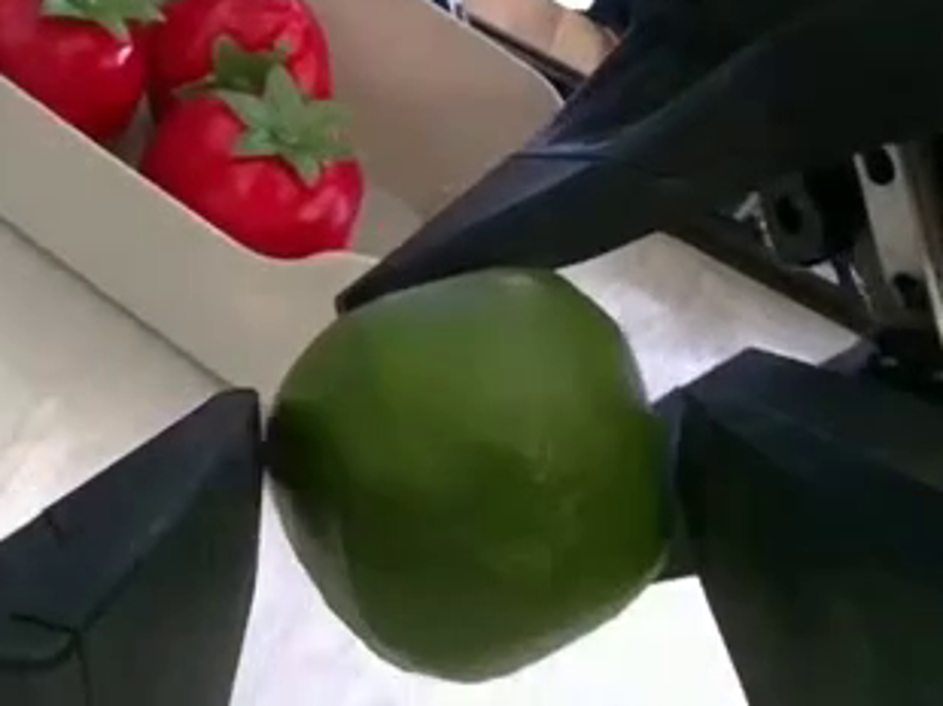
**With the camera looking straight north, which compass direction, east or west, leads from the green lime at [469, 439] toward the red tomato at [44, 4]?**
West

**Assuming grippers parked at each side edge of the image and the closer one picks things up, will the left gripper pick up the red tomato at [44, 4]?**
Yes

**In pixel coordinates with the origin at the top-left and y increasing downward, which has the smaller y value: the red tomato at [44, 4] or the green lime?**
The red tomato

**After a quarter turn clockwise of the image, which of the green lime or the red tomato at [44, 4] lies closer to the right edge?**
The red tomato

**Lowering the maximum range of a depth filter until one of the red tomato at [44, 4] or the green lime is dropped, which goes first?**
The red tomato

